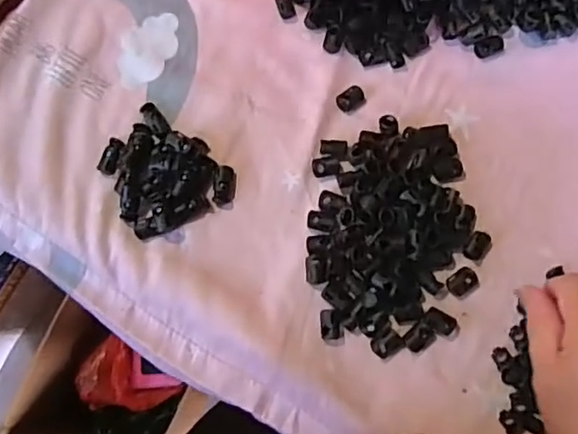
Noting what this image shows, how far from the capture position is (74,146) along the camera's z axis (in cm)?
43.9

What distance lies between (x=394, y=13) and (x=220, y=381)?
29.4cm

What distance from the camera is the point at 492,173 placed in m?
0.429

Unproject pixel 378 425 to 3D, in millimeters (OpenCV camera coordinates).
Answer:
(57, 132, 397)

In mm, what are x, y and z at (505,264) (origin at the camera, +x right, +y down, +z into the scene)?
(147, 31, 417)

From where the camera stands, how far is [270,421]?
0.415 m

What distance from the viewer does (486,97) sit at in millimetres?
443

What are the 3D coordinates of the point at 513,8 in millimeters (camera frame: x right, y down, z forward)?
(169, -159, 443)

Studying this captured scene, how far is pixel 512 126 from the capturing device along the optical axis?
0.439 metres

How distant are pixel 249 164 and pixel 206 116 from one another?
50mm

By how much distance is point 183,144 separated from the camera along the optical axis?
423 mm

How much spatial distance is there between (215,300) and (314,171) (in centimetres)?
11.4

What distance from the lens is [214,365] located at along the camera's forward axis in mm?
419

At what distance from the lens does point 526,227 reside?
16.57 inches

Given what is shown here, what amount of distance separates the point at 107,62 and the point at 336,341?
0.270 metres

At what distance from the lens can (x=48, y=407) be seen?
2.599ft

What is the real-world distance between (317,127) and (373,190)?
6.5cm

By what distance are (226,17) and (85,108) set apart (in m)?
0.129
